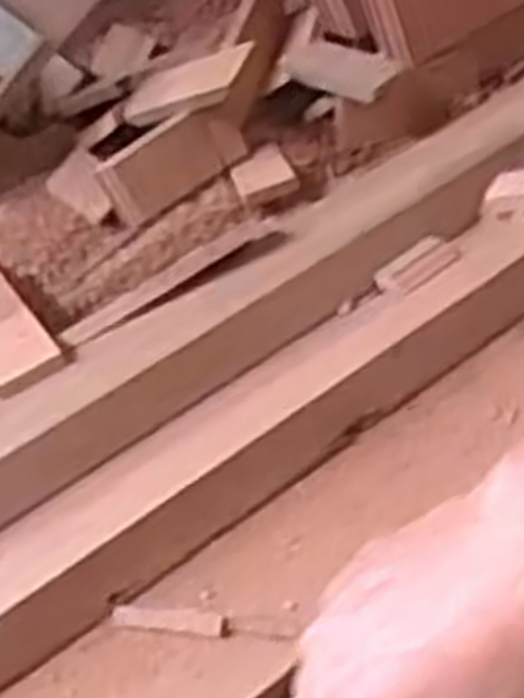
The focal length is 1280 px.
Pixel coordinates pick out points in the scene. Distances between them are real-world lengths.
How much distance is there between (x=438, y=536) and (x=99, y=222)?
0.522 m

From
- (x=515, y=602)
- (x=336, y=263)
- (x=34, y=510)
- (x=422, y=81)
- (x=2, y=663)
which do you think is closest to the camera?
(x=515, y=602)

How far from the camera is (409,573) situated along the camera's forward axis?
0.451 m

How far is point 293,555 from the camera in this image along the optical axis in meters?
0.687

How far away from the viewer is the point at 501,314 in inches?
30.93

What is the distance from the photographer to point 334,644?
453 millimetres

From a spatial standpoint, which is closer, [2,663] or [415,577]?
[415,577]

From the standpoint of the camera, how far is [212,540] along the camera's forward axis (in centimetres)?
69.3

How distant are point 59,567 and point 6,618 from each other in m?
0.036

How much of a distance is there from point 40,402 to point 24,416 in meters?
0.017

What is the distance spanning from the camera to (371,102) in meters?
0.940

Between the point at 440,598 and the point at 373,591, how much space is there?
34 millimetres

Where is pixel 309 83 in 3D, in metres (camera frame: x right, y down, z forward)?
(0.036, -0.199, 0.972)

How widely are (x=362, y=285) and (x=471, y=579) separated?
40.5 cm

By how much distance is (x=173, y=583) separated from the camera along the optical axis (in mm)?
676

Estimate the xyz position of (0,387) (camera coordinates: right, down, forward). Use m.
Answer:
(-0.158, 0.024, 0.788)

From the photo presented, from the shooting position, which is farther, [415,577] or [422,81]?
[422,81]

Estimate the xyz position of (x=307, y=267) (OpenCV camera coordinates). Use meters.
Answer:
(0.029, -0.051, 0.805)

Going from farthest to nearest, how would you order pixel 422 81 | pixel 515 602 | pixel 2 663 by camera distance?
pixel 422 81 → pixel 2 663 → pixel 515 602

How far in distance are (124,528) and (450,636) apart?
0.285m

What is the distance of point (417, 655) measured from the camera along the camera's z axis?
424 millimetres

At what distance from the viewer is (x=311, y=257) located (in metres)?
0.811

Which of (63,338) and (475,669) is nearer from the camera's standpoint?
(475,669)
